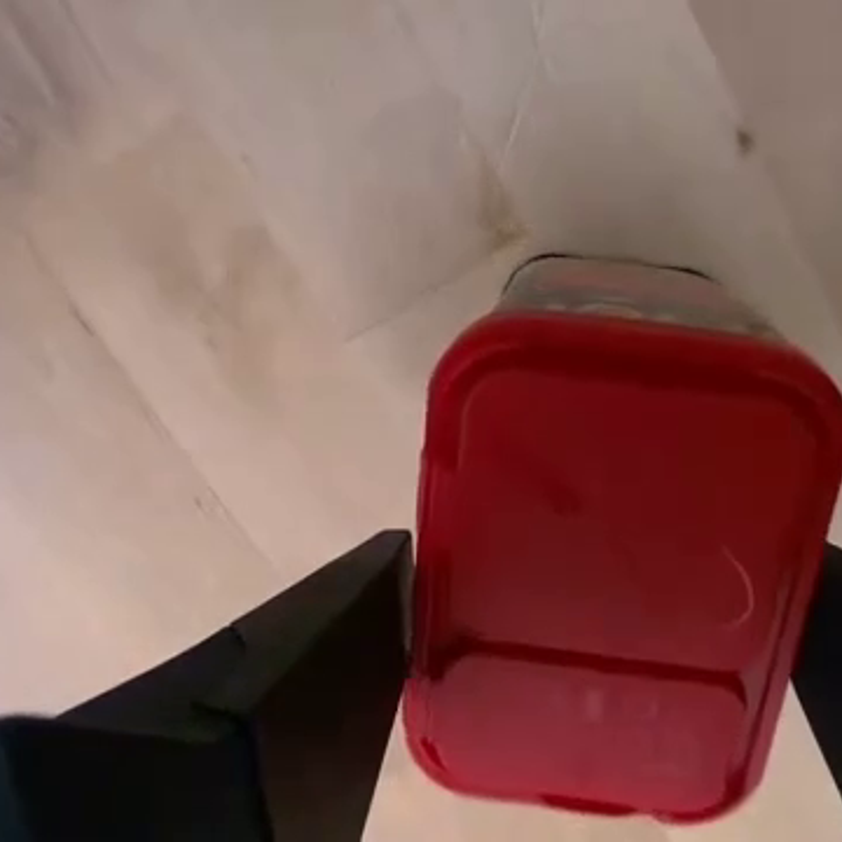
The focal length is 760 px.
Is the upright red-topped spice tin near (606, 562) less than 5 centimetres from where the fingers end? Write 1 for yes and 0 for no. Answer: 1
